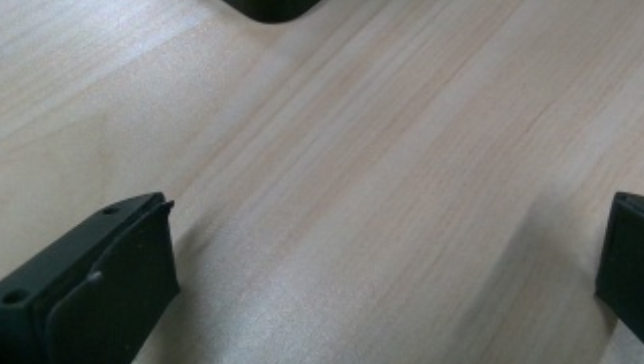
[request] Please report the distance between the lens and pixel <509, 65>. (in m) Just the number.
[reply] 0.124
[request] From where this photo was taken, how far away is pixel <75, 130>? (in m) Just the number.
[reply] 0.118
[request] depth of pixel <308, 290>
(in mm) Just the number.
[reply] 98
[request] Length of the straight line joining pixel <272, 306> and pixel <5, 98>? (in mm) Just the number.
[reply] 95
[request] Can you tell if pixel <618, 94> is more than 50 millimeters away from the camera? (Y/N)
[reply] Y
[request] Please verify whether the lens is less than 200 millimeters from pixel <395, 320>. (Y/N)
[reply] Y
